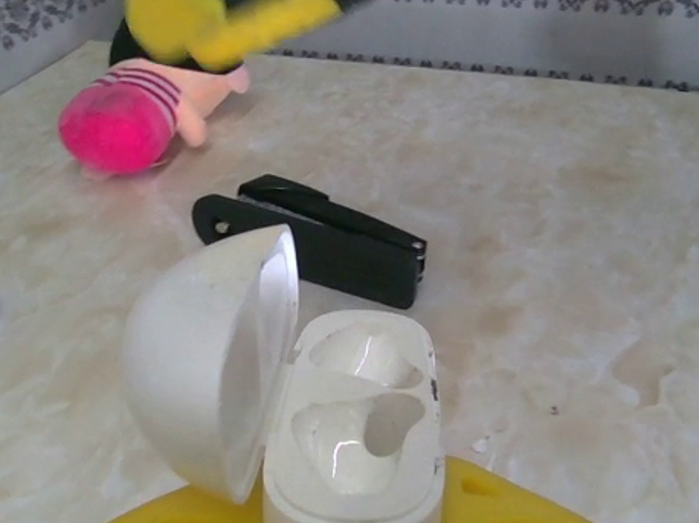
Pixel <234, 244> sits 0.079 m from the camera.
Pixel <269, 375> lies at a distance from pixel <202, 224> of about 0.336 m.
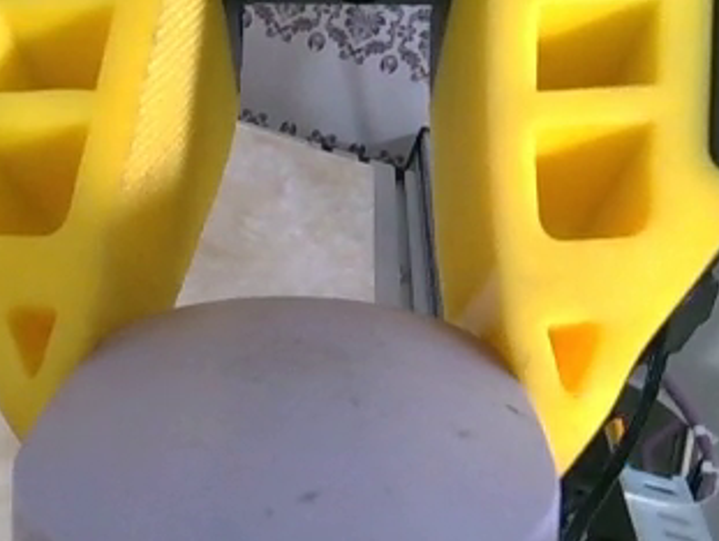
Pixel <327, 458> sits 0.062 m from the camera.
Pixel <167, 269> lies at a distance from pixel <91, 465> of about 0.040 m.
